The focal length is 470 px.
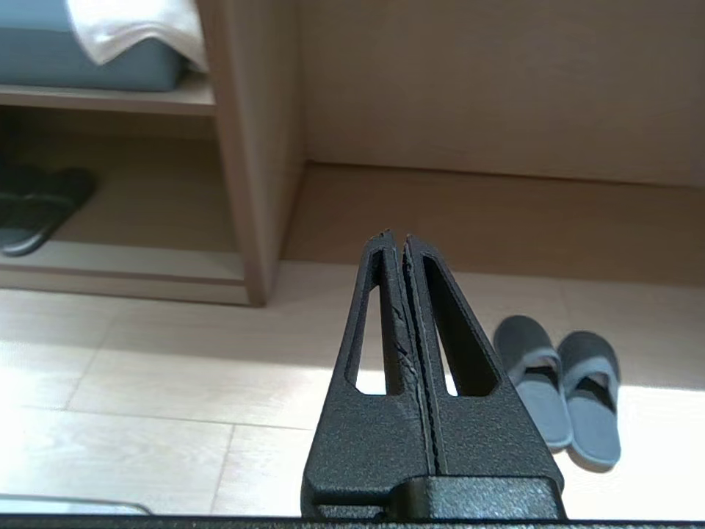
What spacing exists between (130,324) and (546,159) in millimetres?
1075

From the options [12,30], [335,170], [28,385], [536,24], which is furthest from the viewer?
[335,170]

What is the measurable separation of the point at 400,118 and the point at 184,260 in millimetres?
641

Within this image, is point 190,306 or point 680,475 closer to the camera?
point 680,475

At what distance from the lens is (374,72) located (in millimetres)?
1138

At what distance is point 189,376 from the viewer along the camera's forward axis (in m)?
0.844

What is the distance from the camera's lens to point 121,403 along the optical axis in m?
0.803

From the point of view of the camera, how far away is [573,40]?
41.08 inches

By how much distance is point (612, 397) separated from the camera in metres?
0.787

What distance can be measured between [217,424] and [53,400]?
0.288 metres

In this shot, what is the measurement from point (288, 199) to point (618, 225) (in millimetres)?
805

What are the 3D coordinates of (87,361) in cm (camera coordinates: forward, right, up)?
(86.1, -48.0, -17.6)

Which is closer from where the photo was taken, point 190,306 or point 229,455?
point 229,455

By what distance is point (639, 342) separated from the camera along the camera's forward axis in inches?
35.49

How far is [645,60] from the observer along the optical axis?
1055 mm

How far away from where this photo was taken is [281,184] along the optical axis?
100.8 cm

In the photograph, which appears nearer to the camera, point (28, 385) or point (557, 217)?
point (28, 385)

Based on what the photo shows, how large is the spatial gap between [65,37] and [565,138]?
1089 millimetres

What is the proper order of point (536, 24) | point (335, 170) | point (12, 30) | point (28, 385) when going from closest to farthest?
1. point (12, 30)
2. point (28, 385)
3. point (536, 24)
4. point (335, 170)

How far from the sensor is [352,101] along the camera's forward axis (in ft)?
3.913

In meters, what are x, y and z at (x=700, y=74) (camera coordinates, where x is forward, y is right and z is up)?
(1.061, 0.800, 0.437)

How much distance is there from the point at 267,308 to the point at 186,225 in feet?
0.850

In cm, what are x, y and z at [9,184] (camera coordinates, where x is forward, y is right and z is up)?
(104.2, -75.0, 17.4)
